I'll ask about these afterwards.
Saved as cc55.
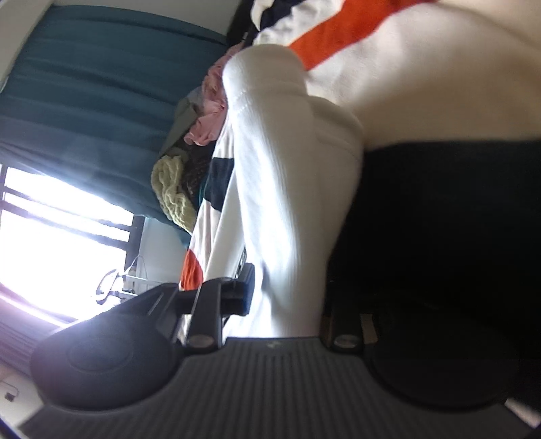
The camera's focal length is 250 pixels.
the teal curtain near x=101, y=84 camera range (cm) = 125
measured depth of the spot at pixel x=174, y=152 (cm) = 134
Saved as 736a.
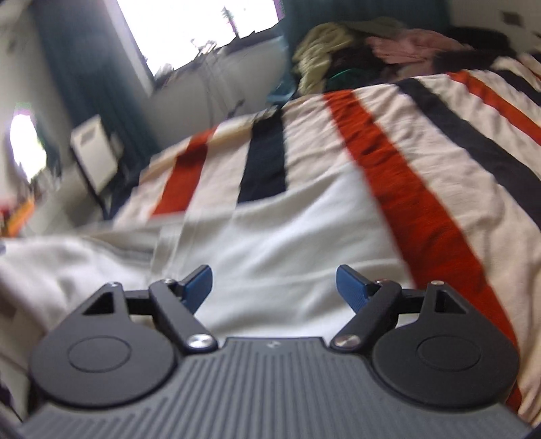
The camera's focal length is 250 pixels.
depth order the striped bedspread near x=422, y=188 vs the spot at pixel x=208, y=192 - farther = spot at pixel x=208, y=192
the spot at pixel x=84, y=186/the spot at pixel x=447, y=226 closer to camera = spot at pixel x=447, y=226
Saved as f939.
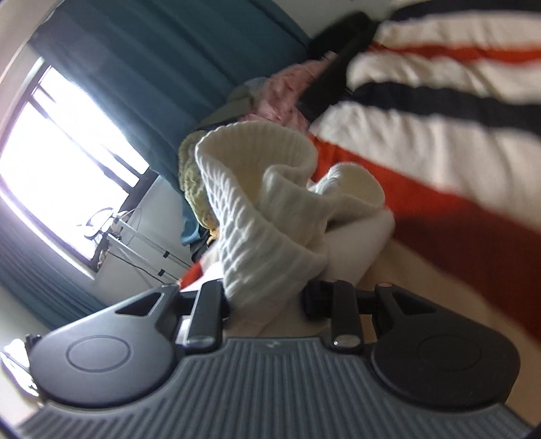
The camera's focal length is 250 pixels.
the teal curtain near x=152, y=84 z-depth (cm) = 132
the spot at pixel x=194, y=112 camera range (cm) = 147
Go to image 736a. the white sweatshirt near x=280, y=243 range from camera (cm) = 27
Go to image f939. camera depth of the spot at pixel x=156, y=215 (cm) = 162
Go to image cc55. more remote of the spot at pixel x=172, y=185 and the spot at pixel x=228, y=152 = spot at pixel x=172, y=185
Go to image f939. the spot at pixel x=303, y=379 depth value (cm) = 5
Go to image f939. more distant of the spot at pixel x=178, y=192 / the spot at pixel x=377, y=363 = spot at pixel x=178, y=192
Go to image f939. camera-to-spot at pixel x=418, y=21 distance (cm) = 44
